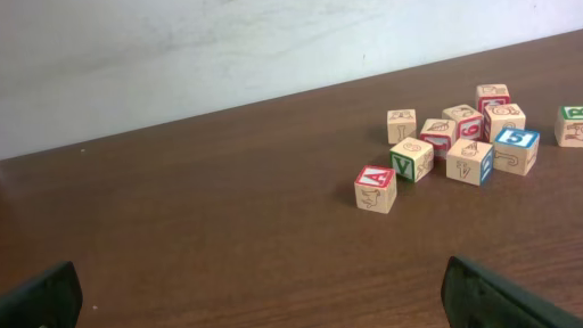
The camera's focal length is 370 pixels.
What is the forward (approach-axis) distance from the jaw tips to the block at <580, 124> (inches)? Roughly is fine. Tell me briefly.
The gripper's remaining advance to be level with the block at <580, 124> is 10 inches.
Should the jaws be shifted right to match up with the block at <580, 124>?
yes
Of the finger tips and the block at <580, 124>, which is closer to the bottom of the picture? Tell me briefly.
The finger tips are closer to the bottom edge than the block at <580, 124>.
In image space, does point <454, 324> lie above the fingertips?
No.
